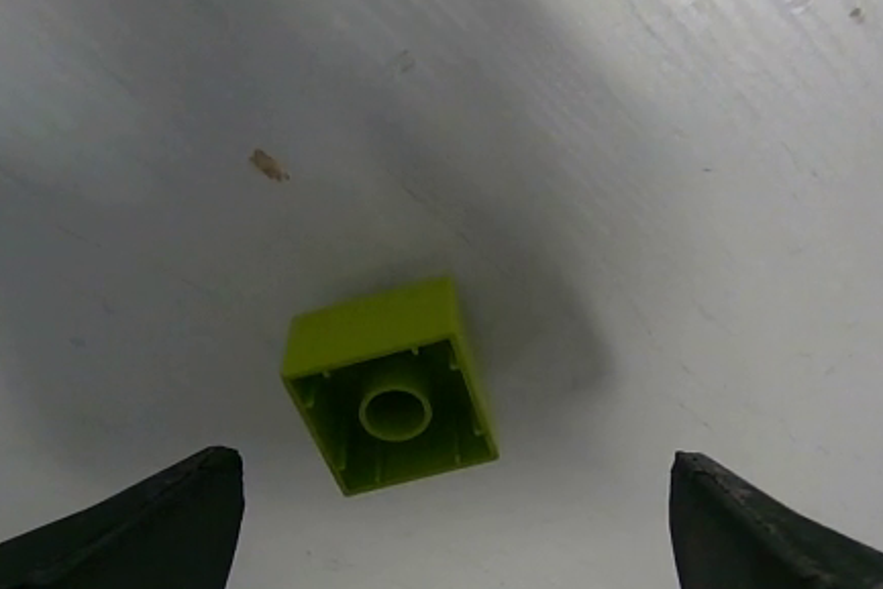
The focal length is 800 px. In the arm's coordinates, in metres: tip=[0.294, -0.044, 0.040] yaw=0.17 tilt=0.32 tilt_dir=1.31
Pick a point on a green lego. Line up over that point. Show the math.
Green lego: at (380, 371)
Spot straight below the gripper: (449, 452)
Offset right in the picture ≈ -0.012 m
Offset up in the picture ≈ 0.017 m
Picture right, in the arm's axes = (cos(yaw), sin(yaw)) = (cos(0.17), sin(0.17)) = (0.986, 0.169)
Picture up, in the arm's axes = (-sin(yaw), cos(yaw)) = (-0.169, 0.986)
Move = offset right × picture right + offset up × picture up = -0.012 × (0.986, 0.169) + 0.017 × (-0.169, 0.986) = (-0.015, 0.015) m
New position = tip + move = (0.294, -0.044) + (-0.015, 0.015) = (0.279, -0.029) m
Distance to move = √((-0.015)² + 0.015²) = 0.021 m
Lined up before the move (within 0.02 m)? 0.021 ≥ 0.02, so no
